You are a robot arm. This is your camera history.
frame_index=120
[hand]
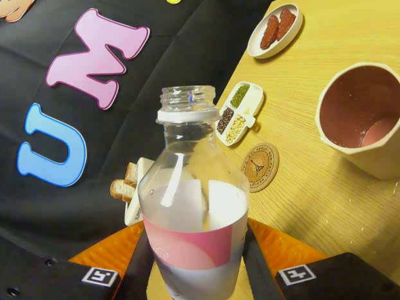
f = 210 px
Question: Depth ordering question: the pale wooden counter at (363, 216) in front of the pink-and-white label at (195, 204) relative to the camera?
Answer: No

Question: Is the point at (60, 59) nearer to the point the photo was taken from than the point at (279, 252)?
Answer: No

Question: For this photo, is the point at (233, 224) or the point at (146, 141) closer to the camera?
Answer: The point at (233, 224)

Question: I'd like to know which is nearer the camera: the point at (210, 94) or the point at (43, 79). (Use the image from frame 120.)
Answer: The point at (210, 94)

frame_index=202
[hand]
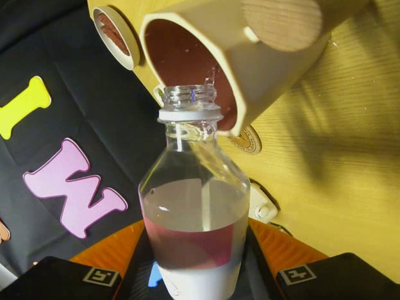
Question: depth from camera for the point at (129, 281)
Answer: 7.6cm

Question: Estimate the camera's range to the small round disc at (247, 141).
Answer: 36.8cm

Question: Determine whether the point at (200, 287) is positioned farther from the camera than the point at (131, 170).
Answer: No

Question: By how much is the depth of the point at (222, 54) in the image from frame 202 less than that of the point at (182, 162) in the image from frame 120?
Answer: 3.5cm

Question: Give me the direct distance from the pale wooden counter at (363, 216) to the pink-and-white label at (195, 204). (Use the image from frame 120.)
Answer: 20.5cm

